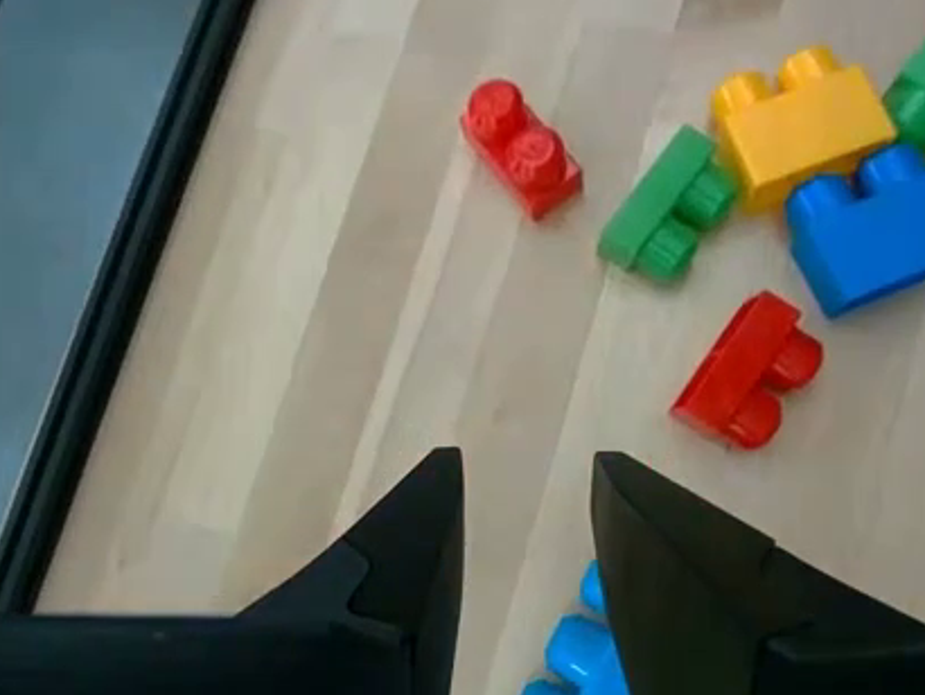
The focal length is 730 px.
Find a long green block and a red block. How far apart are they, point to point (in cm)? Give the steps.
Long green block: pixel (673, 208), depth: about 33.4 cm
Red block: pixel (763, 359), depth: about 30.8 cm
Difference across the image: about 7.5 cm
Depth difference = 33.4 - 30.8 = 2.6 cm
Distance = sqrt(difference across the image^2 + depth difference^2) = sqrt(7.5^2 + 2.6^2) = 7.9 cm
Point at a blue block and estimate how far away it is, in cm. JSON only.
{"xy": [894, 231], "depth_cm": 30.5}
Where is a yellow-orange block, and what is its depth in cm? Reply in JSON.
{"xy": [799, 134], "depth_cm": 32.1}
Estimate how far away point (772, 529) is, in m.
0.322
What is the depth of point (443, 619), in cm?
7.9
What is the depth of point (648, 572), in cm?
8.2
